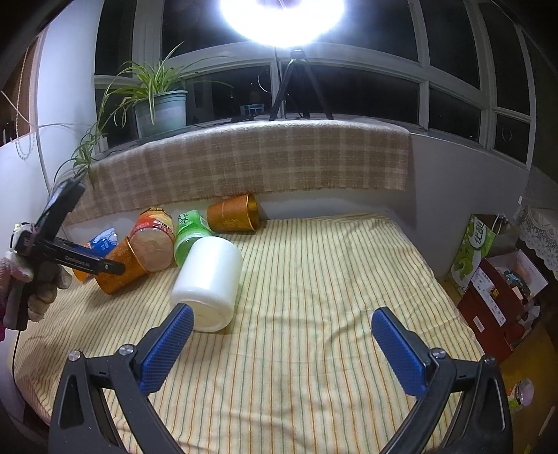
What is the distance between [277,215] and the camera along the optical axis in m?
0.434

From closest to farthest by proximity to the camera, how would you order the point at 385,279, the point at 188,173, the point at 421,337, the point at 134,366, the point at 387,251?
the point at 134,366, the point at 421,337, the point at 385,279, the point at 387,251, the point at 188,173

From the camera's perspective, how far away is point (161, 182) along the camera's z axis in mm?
378

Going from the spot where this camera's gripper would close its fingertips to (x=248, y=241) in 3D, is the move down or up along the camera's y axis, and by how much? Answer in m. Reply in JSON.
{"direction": "up", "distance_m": 0.038}

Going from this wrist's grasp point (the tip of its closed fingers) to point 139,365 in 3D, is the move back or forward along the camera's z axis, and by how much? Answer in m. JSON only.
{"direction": "back", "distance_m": 0.073}

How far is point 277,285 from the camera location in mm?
287

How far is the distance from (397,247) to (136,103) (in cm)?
65.1

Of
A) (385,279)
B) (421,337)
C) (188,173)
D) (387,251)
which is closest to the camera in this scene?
(421,337)

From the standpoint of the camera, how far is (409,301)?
23.6cm

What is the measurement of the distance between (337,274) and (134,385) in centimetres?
27.6

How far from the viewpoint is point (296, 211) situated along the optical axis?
43.1 cm

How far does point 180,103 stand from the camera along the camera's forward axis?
41.0 cm

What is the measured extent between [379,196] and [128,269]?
49.3cm

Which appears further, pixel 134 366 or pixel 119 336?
pixel 119 336

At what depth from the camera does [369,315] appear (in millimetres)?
228

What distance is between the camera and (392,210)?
0.439 meters

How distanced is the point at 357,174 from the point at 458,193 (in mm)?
319

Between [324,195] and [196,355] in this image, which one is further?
[324,195]

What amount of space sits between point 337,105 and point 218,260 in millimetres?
1121

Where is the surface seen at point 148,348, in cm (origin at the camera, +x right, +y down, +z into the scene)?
(-5.3, 4.3, 6.7)

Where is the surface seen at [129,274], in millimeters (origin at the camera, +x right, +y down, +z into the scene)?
(-236, 50, 273)

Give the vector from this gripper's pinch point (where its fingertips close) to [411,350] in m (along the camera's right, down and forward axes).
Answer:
(0.052, 0.007, -0.062)

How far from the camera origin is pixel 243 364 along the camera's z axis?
192 mm

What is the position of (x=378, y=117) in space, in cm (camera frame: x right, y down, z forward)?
(56.4, -72.2, 99.4)

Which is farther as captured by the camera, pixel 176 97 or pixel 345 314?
pixel 176 97

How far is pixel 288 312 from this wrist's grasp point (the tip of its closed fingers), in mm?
127

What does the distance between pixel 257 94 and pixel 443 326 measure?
1.194 m
